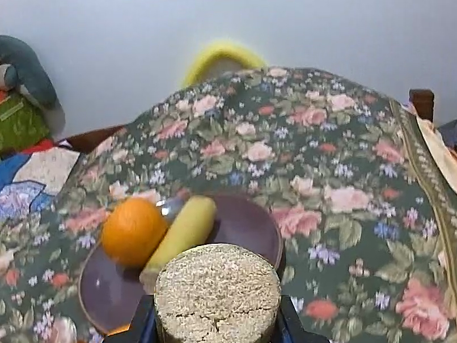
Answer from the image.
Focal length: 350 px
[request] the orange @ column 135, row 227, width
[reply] around 54 millimeters
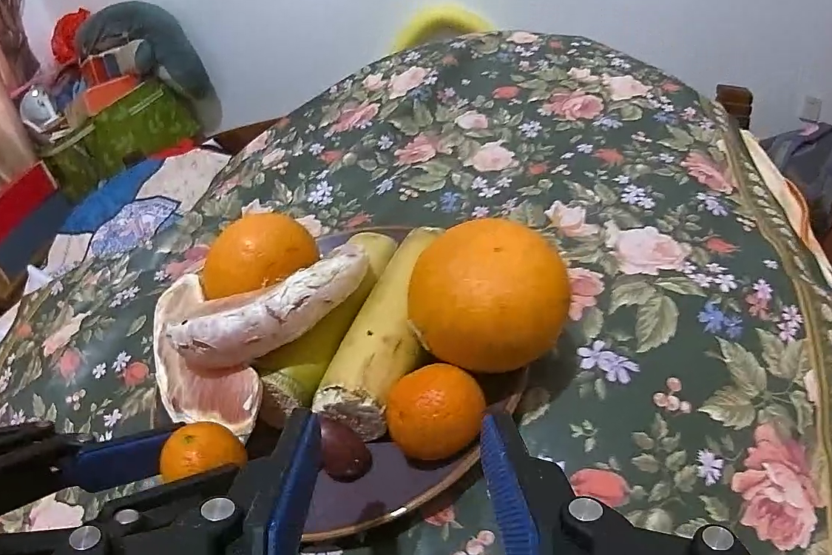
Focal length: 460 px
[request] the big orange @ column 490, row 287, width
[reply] around 61 millimeters
